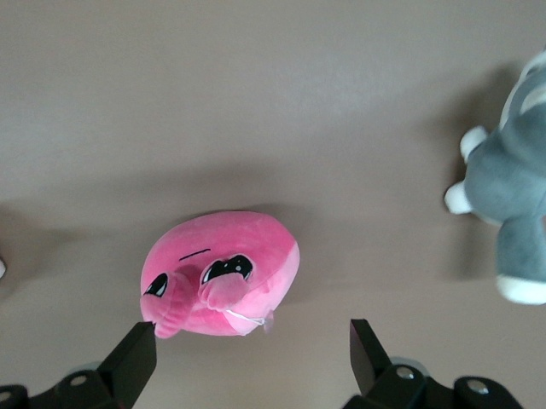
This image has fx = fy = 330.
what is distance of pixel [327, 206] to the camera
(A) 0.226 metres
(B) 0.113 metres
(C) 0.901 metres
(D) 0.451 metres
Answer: D
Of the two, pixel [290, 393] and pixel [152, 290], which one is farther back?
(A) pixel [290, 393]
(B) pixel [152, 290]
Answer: A
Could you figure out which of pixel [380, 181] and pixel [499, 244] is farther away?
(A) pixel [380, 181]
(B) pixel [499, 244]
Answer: A
